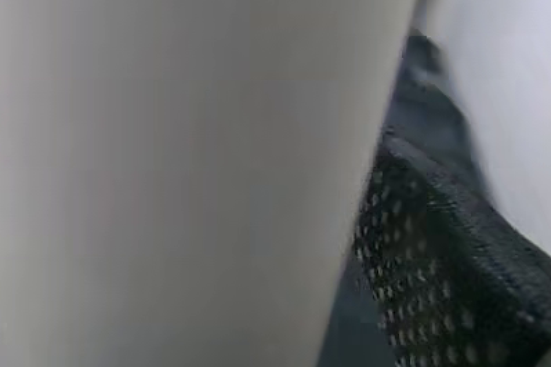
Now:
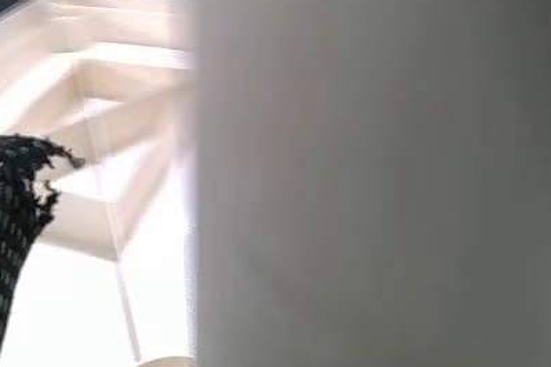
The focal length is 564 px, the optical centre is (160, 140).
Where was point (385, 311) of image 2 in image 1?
out of view
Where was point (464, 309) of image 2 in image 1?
out of view
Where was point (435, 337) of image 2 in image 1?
out of view
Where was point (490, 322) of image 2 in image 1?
out of view
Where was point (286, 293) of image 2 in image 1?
out of view
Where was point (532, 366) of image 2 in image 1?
out of view
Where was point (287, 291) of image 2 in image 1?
out of view
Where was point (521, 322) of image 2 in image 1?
out of view
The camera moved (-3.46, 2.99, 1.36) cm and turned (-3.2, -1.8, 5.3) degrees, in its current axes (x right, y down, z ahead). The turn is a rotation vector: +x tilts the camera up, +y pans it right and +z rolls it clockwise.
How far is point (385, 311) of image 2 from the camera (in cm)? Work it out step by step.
Match in image 1: out of view, so can't triangulate
Depth ~ 6.5 cm
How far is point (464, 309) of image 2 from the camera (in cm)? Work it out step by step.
Match in image 1: out of view, so can't triangulate
Depth ~ 6.2 cm
